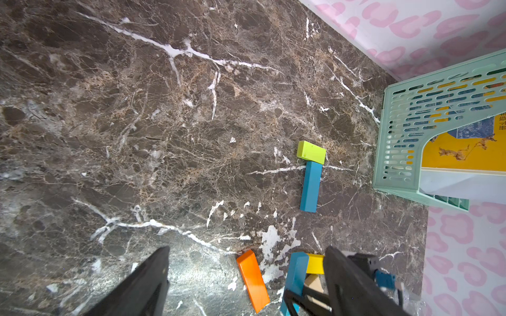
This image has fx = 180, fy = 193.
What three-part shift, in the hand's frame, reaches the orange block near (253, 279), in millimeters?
right by 9 / down by 205 / forward by 111
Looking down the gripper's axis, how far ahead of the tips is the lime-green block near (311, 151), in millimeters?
245
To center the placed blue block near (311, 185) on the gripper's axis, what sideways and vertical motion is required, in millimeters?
right by 123 / down by 109
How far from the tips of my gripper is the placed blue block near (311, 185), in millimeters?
272
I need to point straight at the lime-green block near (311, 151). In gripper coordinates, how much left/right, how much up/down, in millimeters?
right by 123 / down by 55
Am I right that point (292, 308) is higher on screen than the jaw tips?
no
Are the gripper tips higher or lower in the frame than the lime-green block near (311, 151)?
lower
